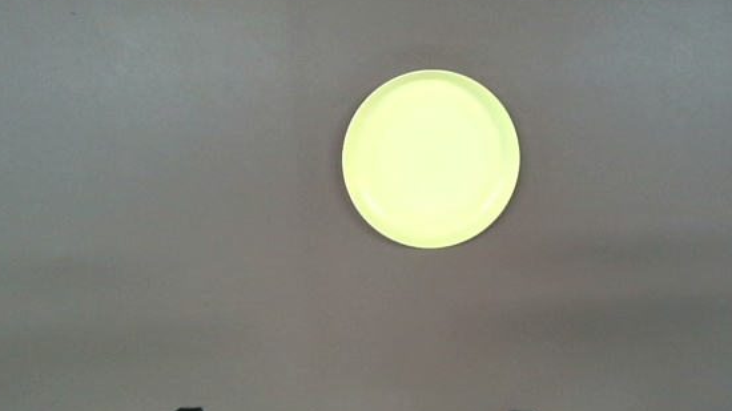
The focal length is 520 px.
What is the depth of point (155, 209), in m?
0.565
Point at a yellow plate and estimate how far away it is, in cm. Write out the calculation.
Pixel: (433, 148)
Endpoints: (368, 221), (493, 96)
Apparent size = √((493 - 368)² + (221 - 96)²) = 177 px
Physical size ≈ 18.3 cm
Depth = focal length · physical size / apparent size = 520 · 18.3 / 177 = 53.8 cm
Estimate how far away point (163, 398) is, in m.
0.610
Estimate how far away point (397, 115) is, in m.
0.534
